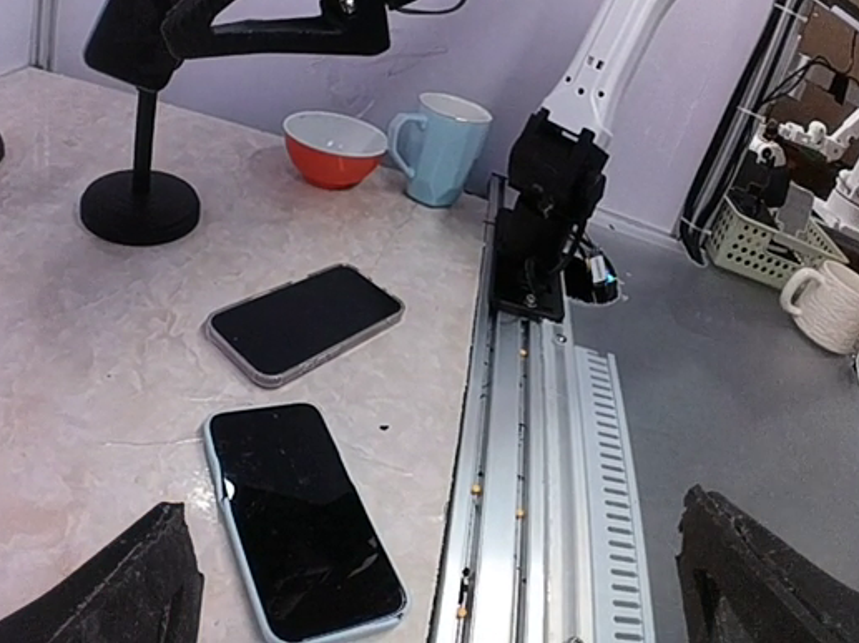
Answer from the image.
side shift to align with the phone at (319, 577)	Left: 5.5 centimeters
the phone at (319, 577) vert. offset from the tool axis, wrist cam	Down: 16.9 centimeters
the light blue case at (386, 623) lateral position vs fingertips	Left: 2.2 centimeters
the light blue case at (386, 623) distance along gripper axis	7.5 centimeters
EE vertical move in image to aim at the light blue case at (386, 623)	Down
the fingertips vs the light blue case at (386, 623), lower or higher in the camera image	Higher
